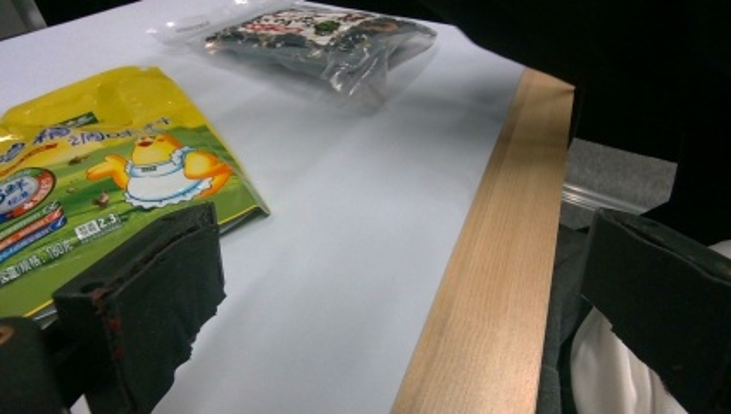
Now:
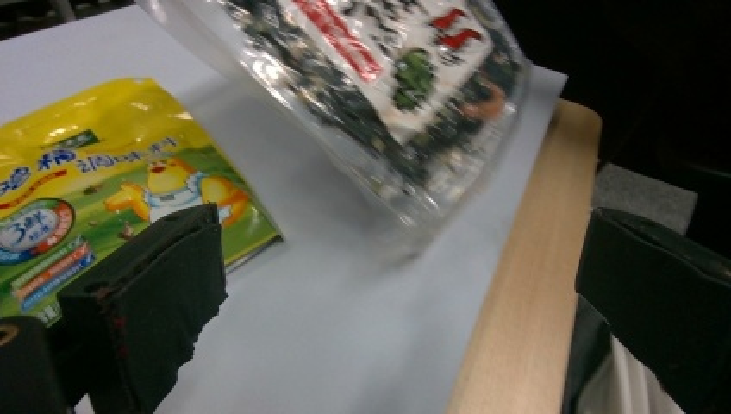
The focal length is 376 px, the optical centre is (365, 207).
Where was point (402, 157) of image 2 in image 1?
moved
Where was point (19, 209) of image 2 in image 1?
[6, 178]
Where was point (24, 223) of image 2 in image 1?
[6, 189]
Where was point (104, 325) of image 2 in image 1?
on the gripper
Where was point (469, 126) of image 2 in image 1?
moved
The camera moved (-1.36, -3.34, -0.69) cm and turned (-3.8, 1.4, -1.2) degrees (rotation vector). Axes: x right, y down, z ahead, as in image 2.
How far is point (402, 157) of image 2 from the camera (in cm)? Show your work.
Same point in image 1: it moved, so can't triangulate
Depth: about 18.7 cm
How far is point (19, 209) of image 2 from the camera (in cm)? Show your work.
Same point in image 1: (6, 178)
Lens distortion: small
With the camera's turn undone = (6, 178) rotated by (3.8, -1.4, 1.2) degrees = (-14, 144)
Shift in y = 144 - 209 = -65 px
Pixels from centre = 144 - 207 = -63 px
Depth = (focal length * move down - pixels from centre * move ahead) / shift = (376 * (-3.34) - (-63) * (-0.69)) / (-65) = (-1255.84 - 43.47) / (-65) = -1299.31 / (-65) = 20.0 cm
